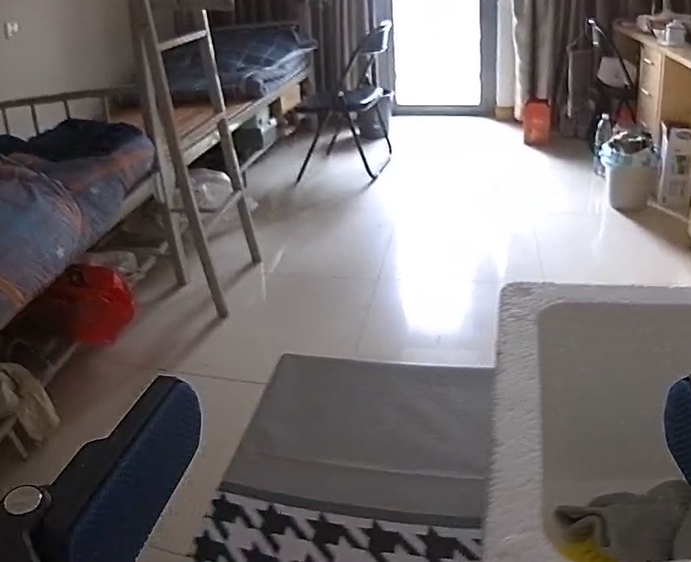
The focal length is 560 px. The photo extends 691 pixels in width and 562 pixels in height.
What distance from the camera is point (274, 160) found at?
305.6 centimetres

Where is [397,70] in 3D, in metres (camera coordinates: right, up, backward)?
(0.326, 1.395, -3.552)

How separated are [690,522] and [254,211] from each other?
2389 mm

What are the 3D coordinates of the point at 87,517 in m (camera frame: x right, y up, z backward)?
(-0.039, -0.036, -0.073)

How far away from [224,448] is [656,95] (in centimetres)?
223.3

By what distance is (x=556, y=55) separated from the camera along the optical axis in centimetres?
302.8

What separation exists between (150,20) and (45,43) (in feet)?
4.372

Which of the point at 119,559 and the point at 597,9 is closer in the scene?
the point at 119,559

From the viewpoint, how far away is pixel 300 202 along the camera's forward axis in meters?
2.568

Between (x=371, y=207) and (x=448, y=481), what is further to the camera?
(x=371, y=207)

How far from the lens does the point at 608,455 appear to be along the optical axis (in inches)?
11.11

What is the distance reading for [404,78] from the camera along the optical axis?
11.722ft

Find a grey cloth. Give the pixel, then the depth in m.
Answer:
[638, 522], 0.245 m

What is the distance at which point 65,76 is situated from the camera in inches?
96.98

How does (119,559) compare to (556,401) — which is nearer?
(119,559)

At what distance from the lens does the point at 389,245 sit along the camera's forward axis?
216.5 centimetres

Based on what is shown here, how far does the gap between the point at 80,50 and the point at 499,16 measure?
8.308 feet

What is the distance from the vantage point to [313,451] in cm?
39.2
